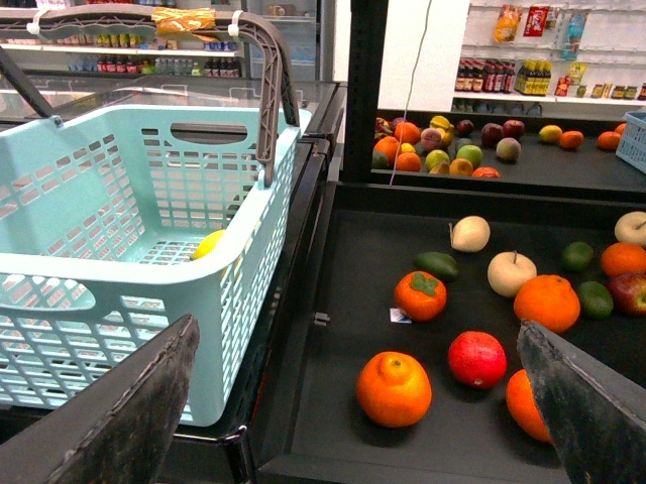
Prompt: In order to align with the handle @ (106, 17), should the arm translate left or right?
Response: left

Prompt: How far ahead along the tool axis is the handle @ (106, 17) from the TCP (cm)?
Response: about 29.3 centimetres

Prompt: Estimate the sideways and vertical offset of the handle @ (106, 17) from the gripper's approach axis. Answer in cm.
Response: left: 18.2 centimetres, then up: 6.8 centimetres

